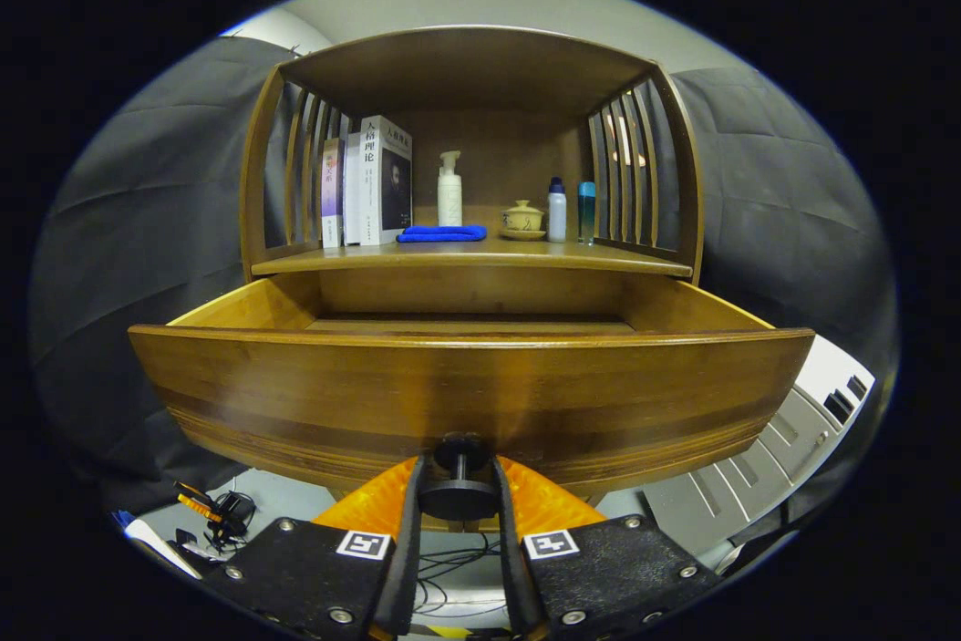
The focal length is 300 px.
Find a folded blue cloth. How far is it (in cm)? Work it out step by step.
Pixel: (442, 233)
Edges: (398, 234), (487, 232)
Size in the image = √((487 - 398)² + (234 - 232)²) = 89 px
True size ≈ 14.7 cm
Depth = focal length × true size / size in the image = 300 × 14.7 / 89 = 49.6 cm
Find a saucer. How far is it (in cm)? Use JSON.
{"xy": [524, 236], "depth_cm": 48.2}
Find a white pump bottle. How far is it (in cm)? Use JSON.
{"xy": [449, 191], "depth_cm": 46.8}
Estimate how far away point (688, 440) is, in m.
0.145
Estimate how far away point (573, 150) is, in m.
0.498
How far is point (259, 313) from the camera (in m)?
0.293
